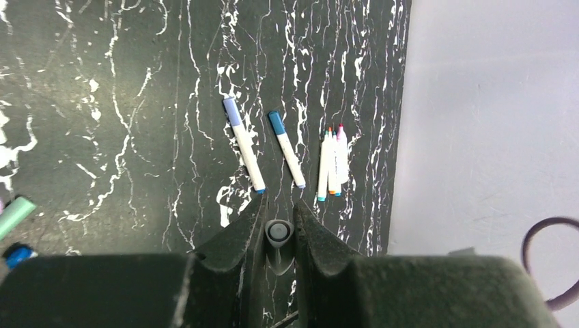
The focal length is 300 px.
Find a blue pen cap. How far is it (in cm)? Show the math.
Location: (274, 114)
Endpoints: (272, 110), (281, 134)
Size in the image = sqrt((281 - 272)^2 + (134 - 110)^2) = 26 px
Real size ≈ 3.2 cm
Distance = focal length * real size / size in the image = 300 * 3.2 / 26 = 36.9 cm
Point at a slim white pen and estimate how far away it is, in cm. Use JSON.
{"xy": [290, 156], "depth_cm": 40.0}
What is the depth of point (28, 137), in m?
0.199
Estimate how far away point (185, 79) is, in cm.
28.2
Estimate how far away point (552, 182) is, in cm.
57.5
